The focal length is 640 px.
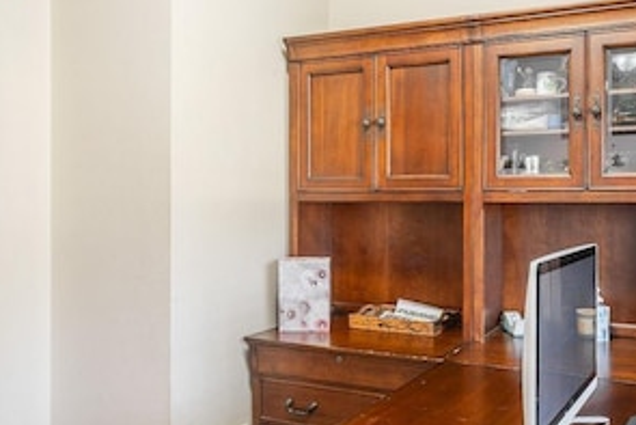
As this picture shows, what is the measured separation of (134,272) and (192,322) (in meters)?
0.29

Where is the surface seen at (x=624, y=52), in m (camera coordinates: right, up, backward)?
(1.13, 0.59, -2.20)

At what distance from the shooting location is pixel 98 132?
2.65 meters

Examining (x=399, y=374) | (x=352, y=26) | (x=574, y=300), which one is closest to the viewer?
(x=574, y=300)

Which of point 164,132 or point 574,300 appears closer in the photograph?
point 574,300

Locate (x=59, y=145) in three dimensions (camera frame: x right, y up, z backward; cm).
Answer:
(-103, 28, -277)

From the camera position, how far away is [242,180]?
2.77 metres

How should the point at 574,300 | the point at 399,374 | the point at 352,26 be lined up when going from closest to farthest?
the point at 574,300 < the point at 399,374 < the point at 352,26

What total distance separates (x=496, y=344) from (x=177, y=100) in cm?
154

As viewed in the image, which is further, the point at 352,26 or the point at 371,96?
the point at 352,26

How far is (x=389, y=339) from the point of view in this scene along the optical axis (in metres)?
2.62

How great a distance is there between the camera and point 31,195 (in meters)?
2.74

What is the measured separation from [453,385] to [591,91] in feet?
3.87

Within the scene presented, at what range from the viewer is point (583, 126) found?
226 centimetres

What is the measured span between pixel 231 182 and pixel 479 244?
105cm

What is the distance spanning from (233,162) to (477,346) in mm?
1240

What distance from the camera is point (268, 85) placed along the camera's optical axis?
2888 mm

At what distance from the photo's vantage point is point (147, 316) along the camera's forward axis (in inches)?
99.3

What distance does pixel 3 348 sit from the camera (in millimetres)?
2663

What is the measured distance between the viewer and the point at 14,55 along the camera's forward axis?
8.74ft

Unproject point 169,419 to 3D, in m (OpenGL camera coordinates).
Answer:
(-0.53, -0.76, -2.47)

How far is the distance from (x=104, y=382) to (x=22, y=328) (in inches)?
15.7

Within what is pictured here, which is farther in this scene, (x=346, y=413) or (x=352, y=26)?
(x=352, y=26)
